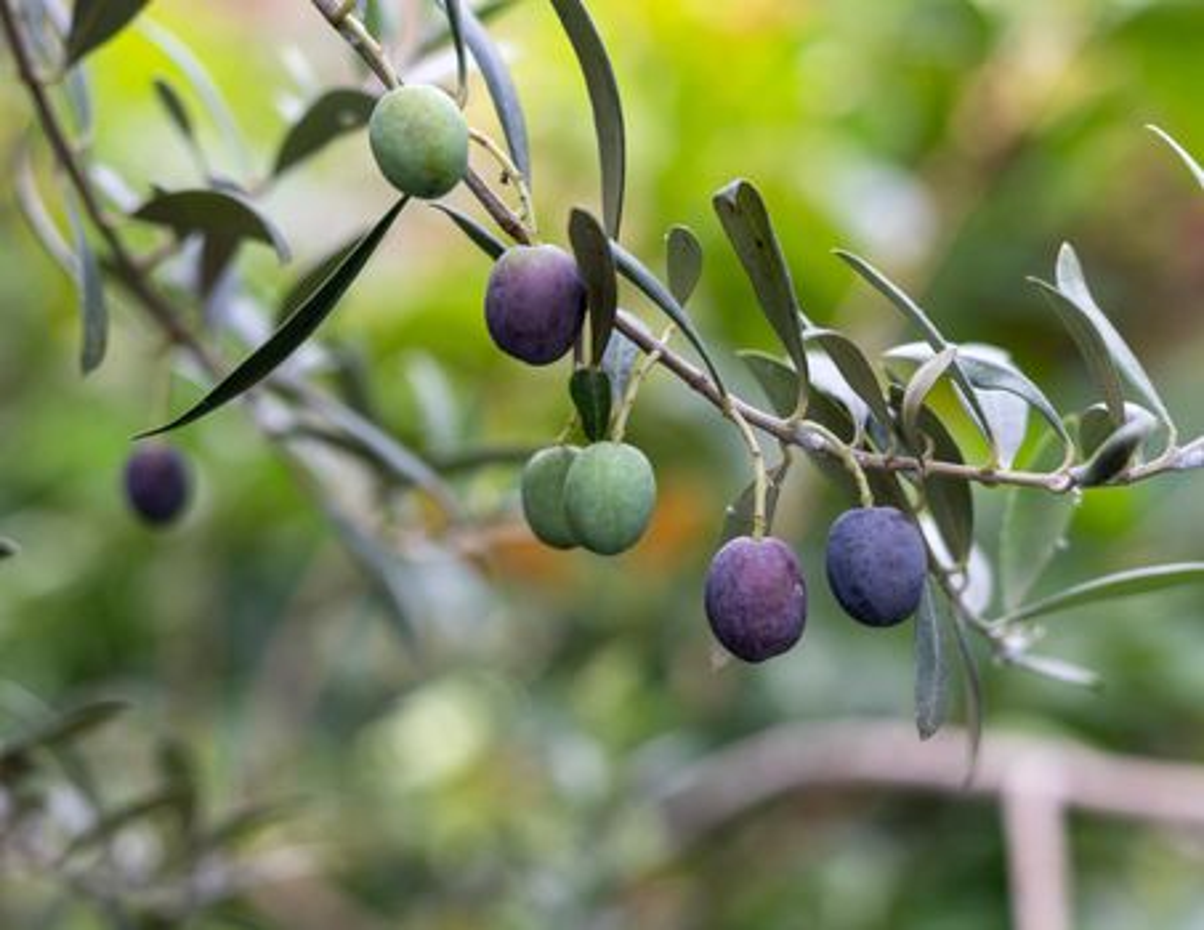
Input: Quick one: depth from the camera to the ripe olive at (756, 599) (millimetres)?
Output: Close to 449 millimetres.
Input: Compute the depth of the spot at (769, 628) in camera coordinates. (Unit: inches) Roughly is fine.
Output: It's about 18 inches away.
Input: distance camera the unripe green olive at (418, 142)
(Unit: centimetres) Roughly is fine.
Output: It's about 42 centimetres away.
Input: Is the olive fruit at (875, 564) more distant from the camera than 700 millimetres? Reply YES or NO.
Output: NO
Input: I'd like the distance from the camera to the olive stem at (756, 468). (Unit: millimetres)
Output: 451 millimetres or so.
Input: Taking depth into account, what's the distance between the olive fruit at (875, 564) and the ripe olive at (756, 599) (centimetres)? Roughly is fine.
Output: Looks like 2 centimetres.
